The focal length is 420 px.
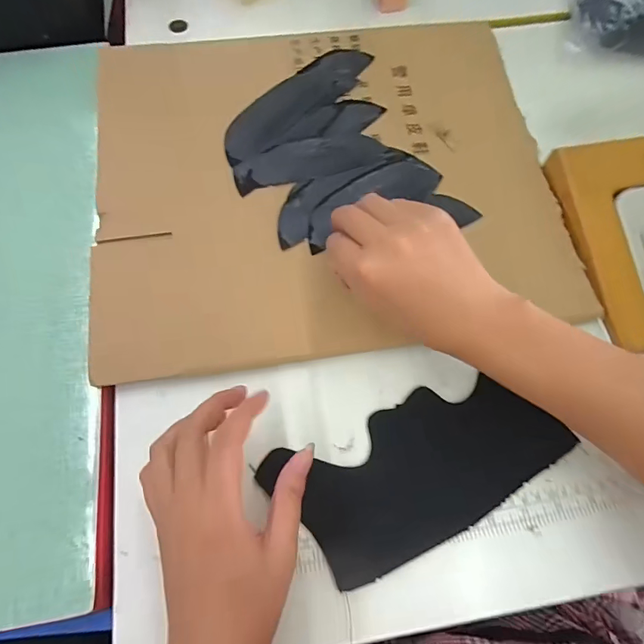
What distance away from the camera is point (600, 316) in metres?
0.343

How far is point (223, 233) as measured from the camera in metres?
0.357

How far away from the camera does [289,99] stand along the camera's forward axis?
1.334 ft

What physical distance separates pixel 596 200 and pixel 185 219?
1.169 ft

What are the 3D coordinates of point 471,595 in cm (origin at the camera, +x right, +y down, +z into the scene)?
(9.9, 18.1, 27.4)

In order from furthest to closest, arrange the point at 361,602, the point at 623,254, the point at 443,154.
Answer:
the point at 443,154, the point at 623,254, the point at 361,602

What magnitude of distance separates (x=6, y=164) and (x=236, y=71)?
9.75 inches

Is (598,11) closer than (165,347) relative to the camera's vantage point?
No

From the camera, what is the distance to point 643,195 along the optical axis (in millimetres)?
358

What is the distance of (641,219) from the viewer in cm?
35.1

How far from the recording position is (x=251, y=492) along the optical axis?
11.66 inches

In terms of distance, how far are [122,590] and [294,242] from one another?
28.1 cm

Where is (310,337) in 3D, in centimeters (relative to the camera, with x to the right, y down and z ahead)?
(-0.9, 1.2, 32.6)

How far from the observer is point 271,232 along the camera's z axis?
356 mm

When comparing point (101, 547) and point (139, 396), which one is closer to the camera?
point (101, 547)

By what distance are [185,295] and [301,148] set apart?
6.85 inches

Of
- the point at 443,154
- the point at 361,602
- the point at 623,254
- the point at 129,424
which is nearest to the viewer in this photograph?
the point at 361,602

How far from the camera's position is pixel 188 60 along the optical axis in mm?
416

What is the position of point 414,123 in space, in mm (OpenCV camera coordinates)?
(90, -194, 405)

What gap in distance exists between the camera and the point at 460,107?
16.27 inches

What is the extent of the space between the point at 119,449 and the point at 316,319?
0.176 metres

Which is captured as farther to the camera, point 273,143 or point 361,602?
point 273,143

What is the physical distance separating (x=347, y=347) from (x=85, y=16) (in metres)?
0.448
